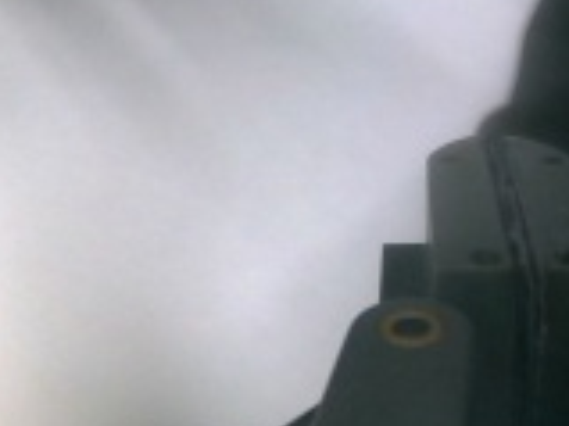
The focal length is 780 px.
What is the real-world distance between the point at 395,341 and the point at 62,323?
12.4cm

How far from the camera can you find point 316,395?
0.518ft

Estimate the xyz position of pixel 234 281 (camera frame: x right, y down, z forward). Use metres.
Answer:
(-0.010, 0.014, 0.175)

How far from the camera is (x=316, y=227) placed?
177 mm

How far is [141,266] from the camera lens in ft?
0.597

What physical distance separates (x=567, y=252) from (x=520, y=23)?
133 millimetres

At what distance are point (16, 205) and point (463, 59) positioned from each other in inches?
4.47

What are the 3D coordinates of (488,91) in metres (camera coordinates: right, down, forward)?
(0.050, -0.030, 0.185)

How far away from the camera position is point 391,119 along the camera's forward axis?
18.7 centimetres

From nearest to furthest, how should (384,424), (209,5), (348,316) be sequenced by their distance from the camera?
1. (384,424)
2. (348,316)
3. (209,5)

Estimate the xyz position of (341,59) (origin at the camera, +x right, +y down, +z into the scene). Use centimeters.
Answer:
(1.5, -4.0, 20.0)

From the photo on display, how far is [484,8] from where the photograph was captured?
0.198 metres

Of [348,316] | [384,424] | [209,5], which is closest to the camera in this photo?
[384,424]

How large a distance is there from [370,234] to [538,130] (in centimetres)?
4.5

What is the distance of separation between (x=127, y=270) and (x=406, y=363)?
0.124m

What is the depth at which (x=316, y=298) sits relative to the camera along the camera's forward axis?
0.552ft

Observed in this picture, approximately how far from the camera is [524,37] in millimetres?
190

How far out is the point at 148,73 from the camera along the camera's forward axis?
21.1 cm

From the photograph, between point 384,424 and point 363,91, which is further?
point 363,91

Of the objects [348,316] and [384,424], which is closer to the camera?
[384,424]

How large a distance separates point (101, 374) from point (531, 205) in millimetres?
112

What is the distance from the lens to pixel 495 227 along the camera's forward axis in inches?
3.30
